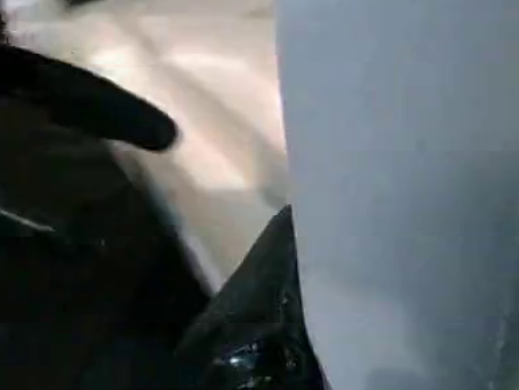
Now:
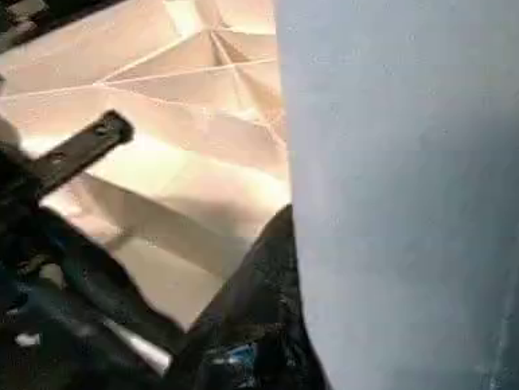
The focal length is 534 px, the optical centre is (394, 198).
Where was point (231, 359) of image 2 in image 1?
on the gripper
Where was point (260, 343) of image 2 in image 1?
on the gripper
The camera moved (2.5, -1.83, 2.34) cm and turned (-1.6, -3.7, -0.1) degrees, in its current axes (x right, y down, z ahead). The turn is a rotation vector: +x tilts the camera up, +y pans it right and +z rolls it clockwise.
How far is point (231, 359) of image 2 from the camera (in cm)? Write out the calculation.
Match in image 1: it moves with the camera, so can't triangulate
Depth by eye ≈ 6.5 cm
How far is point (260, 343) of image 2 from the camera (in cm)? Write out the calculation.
Match in image 1: it moves with the camera, so can't triangulate
Depth by eye ≈ 6.7 cm
